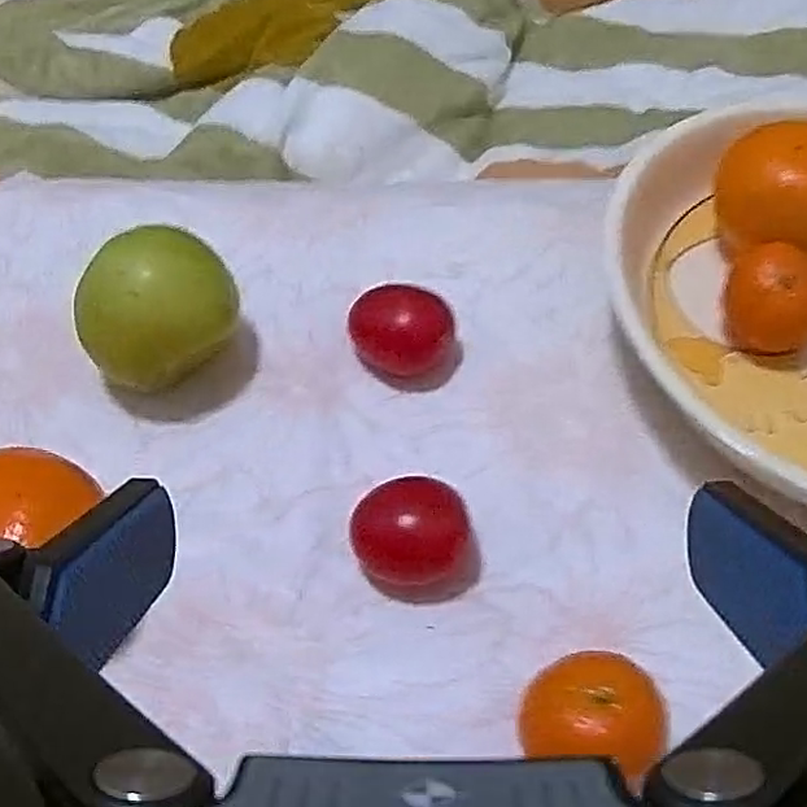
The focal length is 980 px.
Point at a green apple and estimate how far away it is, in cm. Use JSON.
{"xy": [155, 301], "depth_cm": 29.0}
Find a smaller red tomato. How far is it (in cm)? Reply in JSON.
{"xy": [400, 330], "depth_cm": 31.1}
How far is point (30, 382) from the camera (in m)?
0.316
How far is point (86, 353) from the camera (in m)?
0.326
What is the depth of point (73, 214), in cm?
37.7
